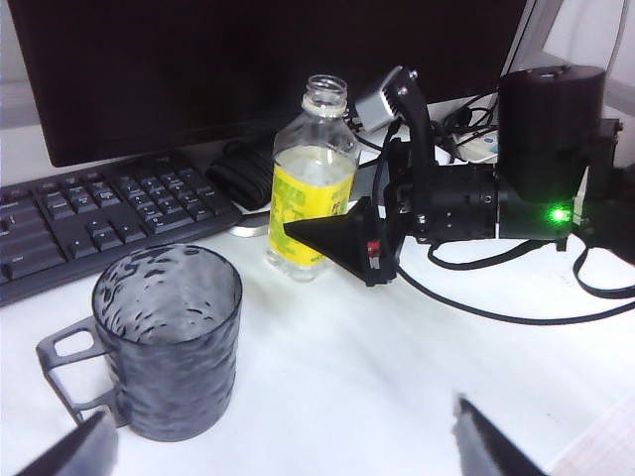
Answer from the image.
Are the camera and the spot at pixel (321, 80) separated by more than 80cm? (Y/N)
N
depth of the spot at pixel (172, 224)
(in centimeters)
39.5cm
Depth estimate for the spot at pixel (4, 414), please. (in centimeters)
27.1cm
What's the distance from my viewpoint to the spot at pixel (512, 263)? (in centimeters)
46.8cm
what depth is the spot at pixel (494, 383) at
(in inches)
13.7in
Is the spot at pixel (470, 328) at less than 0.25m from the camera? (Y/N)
N
